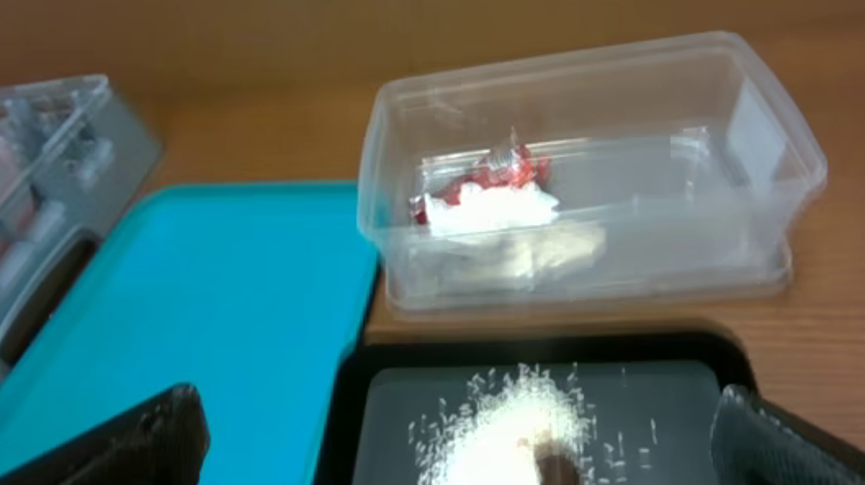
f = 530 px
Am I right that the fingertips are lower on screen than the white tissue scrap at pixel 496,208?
Yes.
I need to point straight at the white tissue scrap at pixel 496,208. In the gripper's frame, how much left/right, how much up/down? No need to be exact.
It's 0.03 m to the right and 0.10 m down in the gripper's frame.
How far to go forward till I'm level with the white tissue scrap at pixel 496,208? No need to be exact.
0.34 m forward.
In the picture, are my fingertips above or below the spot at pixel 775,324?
The fingertips appear below the spot at pixel 775,324 in the picture.
